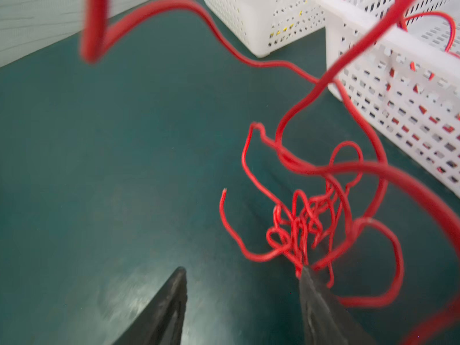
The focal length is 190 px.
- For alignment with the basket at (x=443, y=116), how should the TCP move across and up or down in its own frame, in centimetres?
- It's 16.5 centimetres right and 5.1 centimetres up.
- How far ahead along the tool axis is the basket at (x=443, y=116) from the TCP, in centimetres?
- The basket at (x=443, y=116) is 9.3 centimetres ahead.
